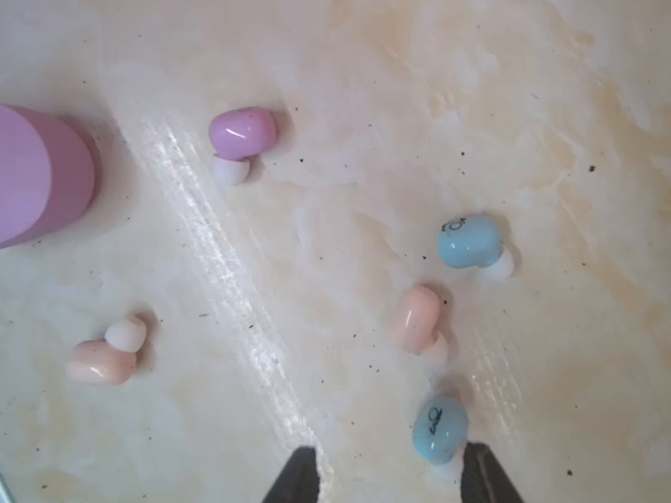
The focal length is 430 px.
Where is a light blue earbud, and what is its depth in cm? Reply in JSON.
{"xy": [438, 429], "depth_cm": 14.5}
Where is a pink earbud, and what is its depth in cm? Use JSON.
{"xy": [416, 316], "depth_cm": 14.9}
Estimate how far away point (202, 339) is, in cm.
15.8
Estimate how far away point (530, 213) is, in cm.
15.0
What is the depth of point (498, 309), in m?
0.15
